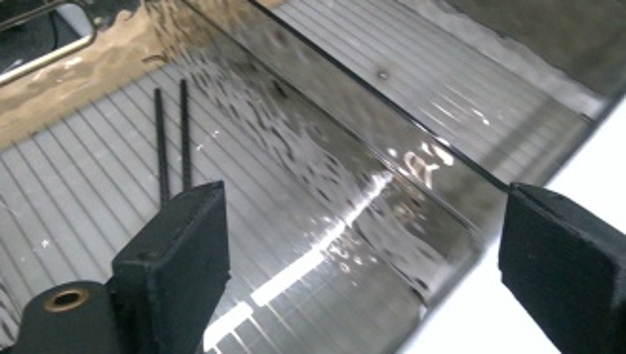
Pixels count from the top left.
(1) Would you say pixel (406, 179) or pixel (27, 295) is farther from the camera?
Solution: pixel (27, 295)
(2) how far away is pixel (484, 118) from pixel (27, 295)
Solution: 280 millimeters
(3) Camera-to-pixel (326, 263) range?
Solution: 217 millimeters
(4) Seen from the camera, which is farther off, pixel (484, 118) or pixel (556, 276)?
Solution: pixel (484, 118)
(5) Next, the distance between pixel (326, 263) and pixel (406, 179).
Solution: 79 millimeters
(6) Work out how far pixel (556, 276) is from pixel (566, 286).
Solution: 3 millimeters
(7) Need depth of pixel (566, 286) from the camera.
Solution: 75 millimeters
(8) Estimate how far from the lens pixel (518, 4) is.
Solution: 271 millimeters
